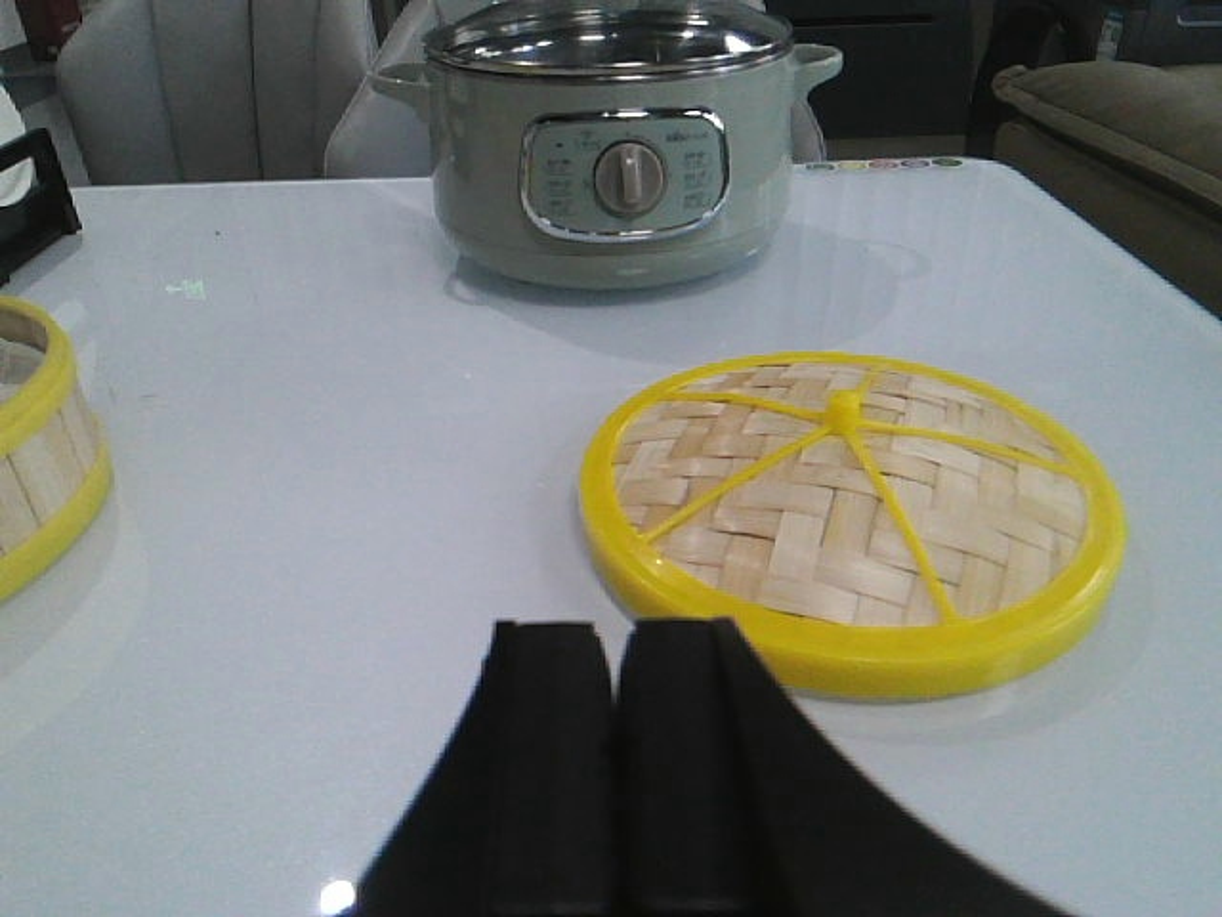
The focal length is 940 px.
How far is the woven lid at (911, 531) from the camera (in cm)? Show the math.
Physical size ~ 20.5 cm
Opposite edges: (580, 498), (1121, 553)
Size in the image = sqrt((1121 - 580)**2 + (553 - 498)**2) = 544 px
Distance = focal length * physical size / size in the image = 940 * 20.5 / 544 = 35.4 cm
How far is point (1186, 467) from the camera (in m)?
0.431
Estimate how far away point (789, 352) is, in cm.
49.2
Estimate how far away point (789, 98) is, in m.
0.594
